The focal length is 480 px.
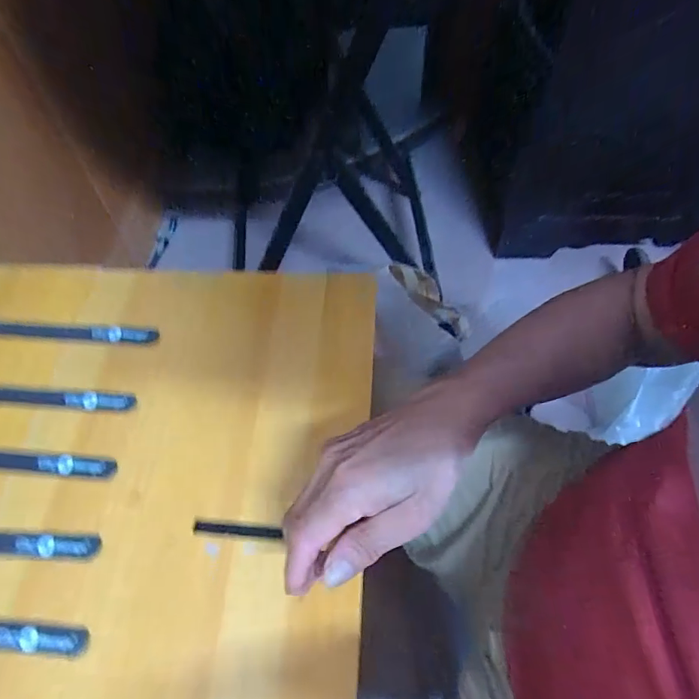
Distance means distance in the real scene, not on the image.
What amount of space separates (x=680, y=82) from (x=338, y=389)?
913 millimetres

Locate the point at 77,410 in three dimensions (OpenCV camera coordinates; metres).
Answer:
(-0.245, 0.056, 0.420)

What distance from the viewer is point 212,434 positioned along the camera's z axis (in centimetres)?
40.0

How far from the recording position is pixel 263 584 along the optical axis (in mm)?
328

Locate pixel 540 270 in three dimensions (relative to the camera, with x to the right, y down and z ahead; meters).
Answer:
(0.472, -0.190, 1.218)

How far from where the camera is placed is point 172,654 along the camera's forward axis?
305mm

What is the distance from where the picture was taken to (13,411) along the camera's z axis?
16.51 inches

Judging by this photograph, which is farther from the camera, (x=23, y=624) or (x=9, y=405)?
(x=9, y=405)

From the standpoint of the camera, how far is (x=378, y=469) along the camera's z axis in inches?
10.21

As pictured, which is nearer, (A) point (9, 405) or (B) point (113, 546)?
(B) point (113, 546)

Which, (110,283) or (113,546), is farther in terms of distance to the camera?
(110,283)

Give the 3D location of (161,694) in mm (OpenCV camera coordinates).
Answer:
(-124, 228, 292)

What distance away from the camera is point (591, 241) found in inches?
46.47

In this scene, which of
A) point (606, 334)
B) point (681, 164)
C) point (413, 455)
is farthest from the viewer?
point (681, 164)

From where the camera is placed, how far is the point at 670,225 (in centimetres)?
114.1

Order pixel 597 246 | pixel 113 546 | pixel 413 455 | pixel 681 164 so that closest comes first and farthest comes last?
pixel 413 455 < pixel 113 546 < pixel 681 164 < pixel 597 246

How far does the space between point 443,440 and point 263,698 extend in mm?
205

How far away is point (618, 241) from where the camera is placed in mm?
1174

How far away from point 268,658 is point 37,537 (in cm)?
20.5

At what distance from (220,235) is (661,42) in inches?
38.12

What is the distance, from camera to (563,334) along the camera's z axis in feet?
1.30

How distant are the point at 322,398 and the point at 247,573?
0.16 meters

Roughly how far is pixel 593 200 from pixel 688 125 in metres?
0.20
